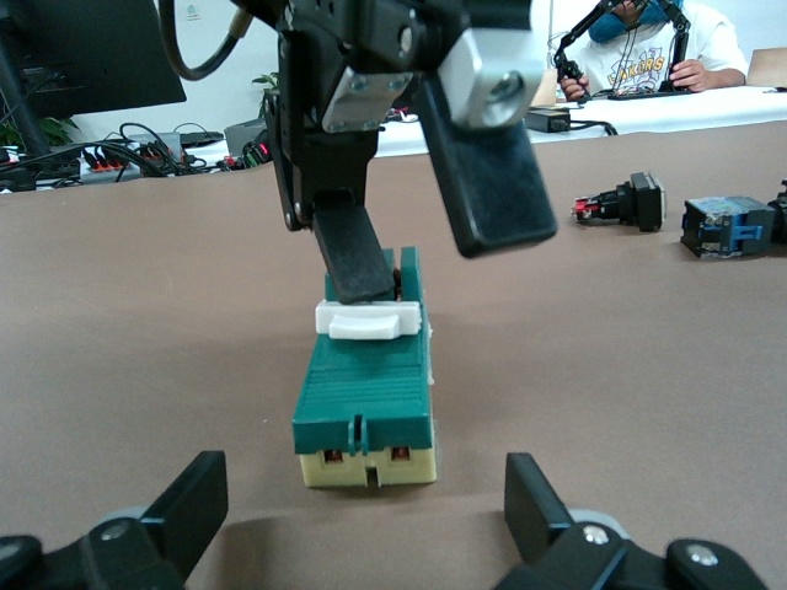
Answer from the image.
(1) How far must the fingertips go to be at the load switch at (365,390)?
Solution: 3.4 cm
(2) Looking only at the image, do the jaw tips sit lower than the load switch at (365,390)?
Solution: yes
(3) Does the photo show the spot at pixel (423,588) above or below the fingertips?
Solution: below
